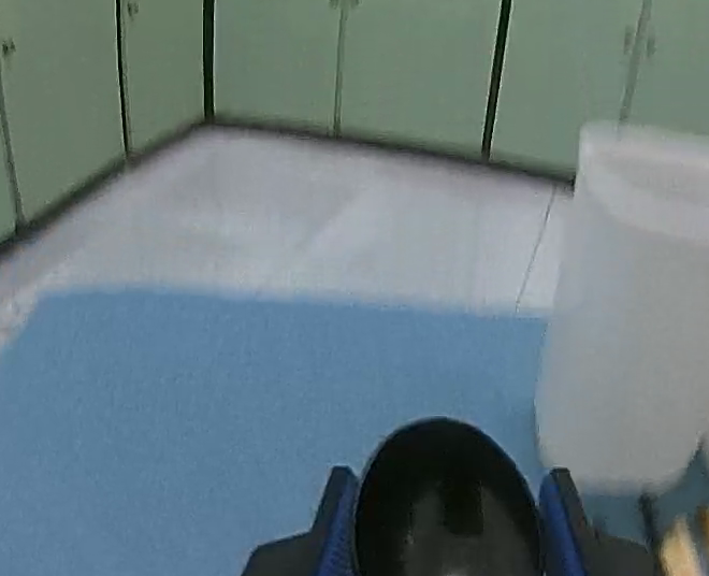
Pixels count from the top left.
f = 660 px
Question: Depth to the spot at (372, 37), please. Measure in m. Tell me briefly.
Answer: Approximately 1.83 metres.

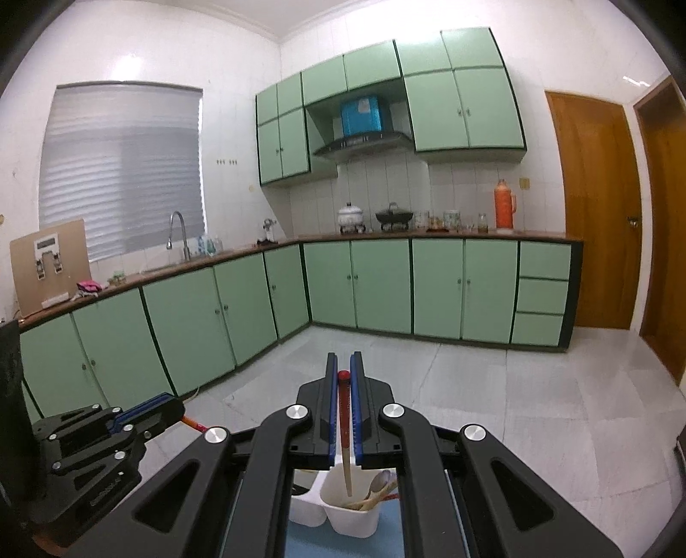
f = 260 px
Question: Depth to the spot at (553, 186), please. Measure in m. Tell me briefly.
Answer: Approximately 1.45 metres.

